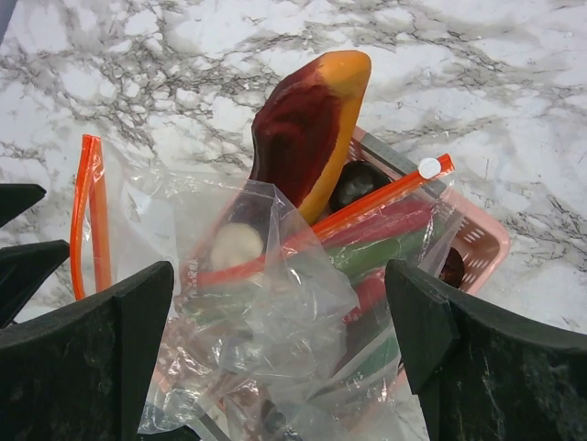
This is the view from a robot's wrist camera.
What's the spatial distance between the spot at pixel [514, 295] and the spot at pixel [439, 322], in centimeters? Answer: about 29.0 centimeters
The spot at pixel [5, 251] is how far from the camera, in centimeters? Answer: about 24.8 centimeters
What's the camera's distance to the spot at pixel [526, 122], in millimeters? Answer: about 347 millimeters
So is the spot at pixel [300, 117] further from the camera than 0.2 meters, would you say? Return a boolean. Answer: true
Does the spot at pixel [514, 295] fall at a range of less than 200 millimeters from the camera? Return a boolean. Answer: false
